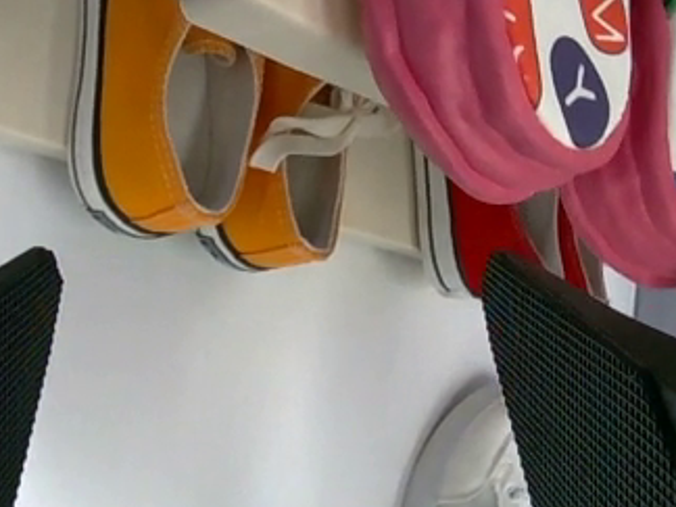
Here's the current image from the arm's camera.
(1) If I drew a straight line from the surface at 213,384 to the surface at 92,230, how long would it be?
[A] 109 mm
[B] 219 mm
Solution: [A] 109 mm
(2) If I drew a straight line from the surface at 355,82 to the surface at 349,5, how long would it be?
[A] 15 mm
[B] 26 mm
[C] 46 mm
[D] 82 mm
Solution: [B] 26 mm
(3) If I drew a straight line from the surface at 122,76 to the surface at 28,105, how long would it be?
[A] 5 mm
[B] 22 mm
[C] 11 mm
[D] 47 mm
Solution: [D] 47 mm
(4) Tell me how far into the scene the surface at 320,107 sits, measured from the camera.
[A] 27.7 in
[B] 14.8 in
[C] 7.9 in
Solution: [B] 14.8 in
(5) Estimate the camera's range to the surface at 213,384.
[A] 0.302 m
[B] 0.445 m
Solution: [B] 0.445 m
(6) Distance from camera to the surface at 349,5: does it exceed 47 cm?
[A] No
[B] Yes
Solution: [A] No
